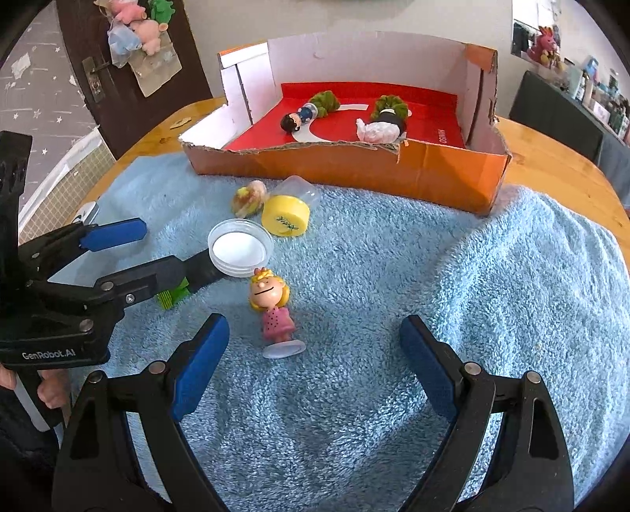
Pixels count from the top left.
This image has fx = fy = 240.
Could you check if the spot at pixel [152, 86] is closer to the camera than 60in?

Yep

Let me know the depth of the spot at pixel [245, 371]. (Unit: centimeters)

11.1cm

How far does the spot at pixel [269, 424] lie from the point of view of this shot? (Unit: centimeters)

9.3cm

